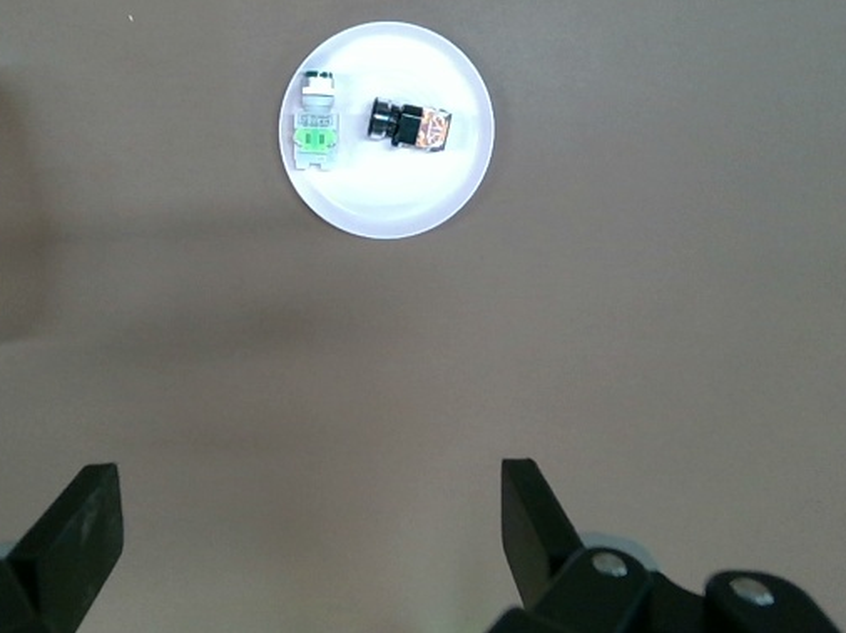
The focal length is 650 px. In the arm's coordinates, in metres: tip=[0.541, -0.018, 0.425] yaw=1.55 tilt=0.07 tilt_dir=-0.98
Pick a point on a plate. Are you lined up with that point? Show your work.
Plate: pixel (392, 207)
Spot straight below the gripper: (365, 230)
Gap right in the picture ≈ 0.025 m
Gap up in the picture ≈ 0.019 m
Picture right, in the arm's axes = (cos(yaw), sin(yaw)) = (cos(1.55), sin(1.55)) = (0.021, 1.000)
Picture up, in the arm's axes = (-sin(yaw), cos(yaw)) = (-1.000, 0.021)
Move = gap right × picture right + gap up × picture up = 0.025 × (0.021, 1.000) + 0.019 × (-1.000, 0.021) = (-0.018, 0.025) m
New position = tip + move = (0.541, -0.018) + (-0.018, 0.025) = (0.523, 0.007) m
Length of the move = √((-0.018)² + 0.025²) = 0.031 m
Lined up (within 0.02 m)? 0.031 ≥ 0.02, so no
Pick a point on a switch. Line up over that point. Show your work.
Switch: pixel (408, 124)
Spot straight below the gripper: (365, 230)
Gap right in the picture ≈ 0.039 m
Gap up in the picture ≈ 0.093 m
Picture right, in the arm's axes = (cos(yaw), sin(yaw)) = (cos(1.55), sin(1.55)) = (0.021, 1.000)
Picture up, in the arm's axes = (-sin(yaw), cos(yaw)) = (-1.000, 0.021)
Move = gap right × picture right + gap up × picture up = 0.039 × (0.021, 1.000) + 0.093 × (-1.000, 0.021) = (-0.092, 0.041) m
New position = tip + move = (0.541, -0.018) + (-0.092, 0.041) = (0.449, 0.023) m
Length of the move = √((-0.092)² + 0.041²) = 0.101 m
Lined up before moving (within 0.02 m)? 0.101 ≥ 0.02, so no
